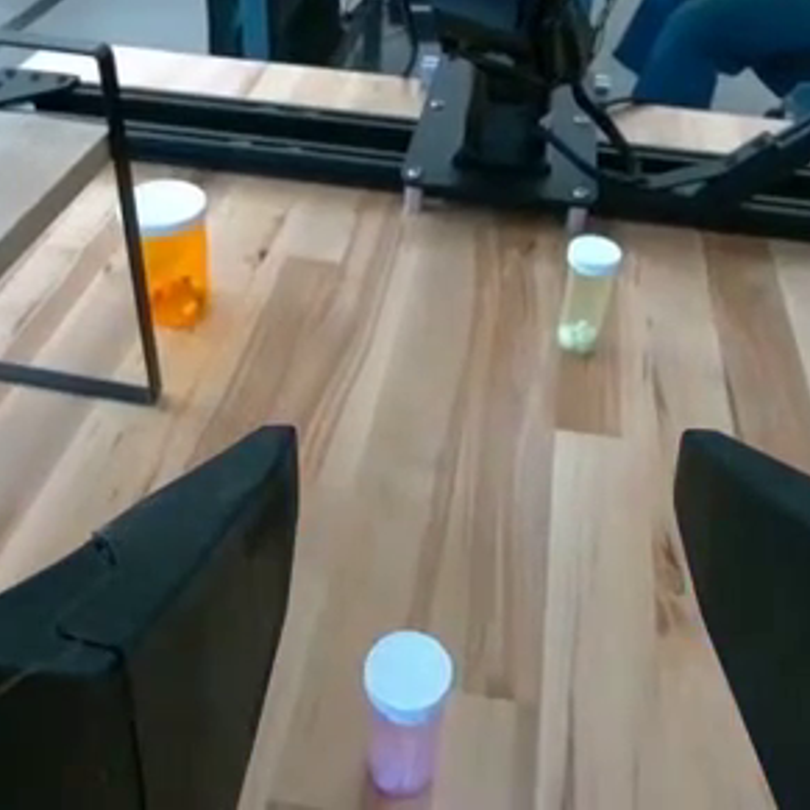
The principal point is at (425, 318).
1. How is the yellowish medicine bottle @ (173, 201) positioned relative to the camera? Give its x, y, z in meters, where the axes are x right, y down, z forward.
(-0.128, -0.059, 0.461)
